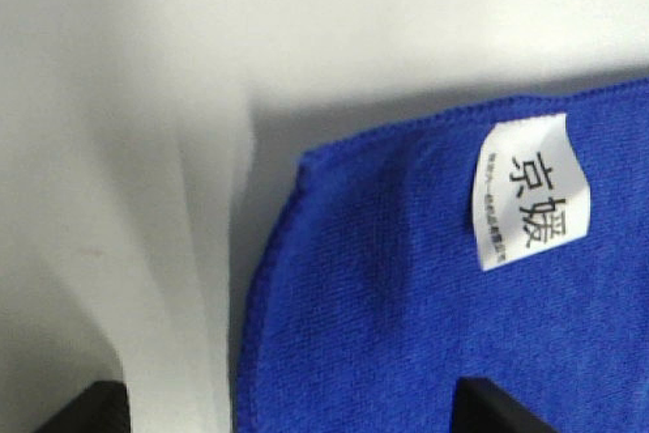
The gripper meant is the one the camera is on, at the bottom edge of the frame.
Lining my fingers up with the royal-blue fuzzy cloth towel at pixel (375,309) takes a sideways move of 0.02 metres to the right.
Ignoring sideways offset, the royal-blue fuzzy cloth towel is ahead of the fingertips along the gripper's pointing direction by 0.03 metres.
